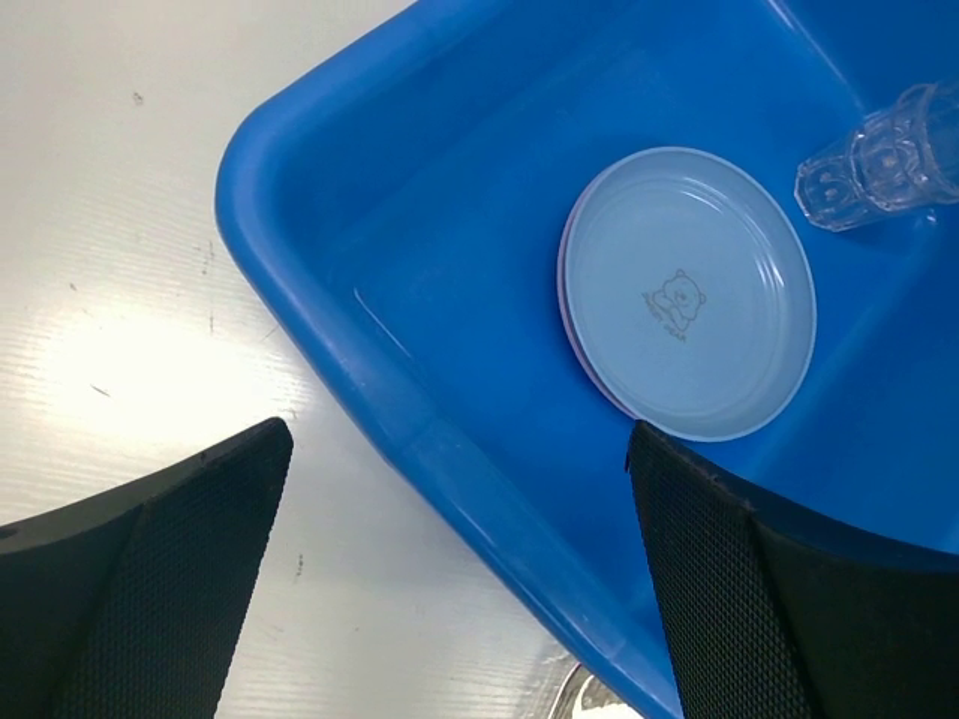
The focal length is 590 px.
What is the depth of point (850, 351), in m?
0.44
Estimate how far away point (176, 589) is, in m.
0.09
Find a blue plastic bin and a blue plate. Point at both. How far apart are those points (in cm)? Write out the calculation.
Blue plastic bin: at (397, 193), depth: about 36.9 cm
Blue plate: at (691, 298), depth: about 40.6 cm
Gap in the image plane: about 20.7 cm
Depth gap = 40.6 - 36.9 = 3.7 cm
Distance = sqrt(gap in the image plane^2 + depth gap^2) = sqrt(20.7^2 + 3.7^2) = 21.0 cm
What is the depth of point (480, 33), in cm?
25.6
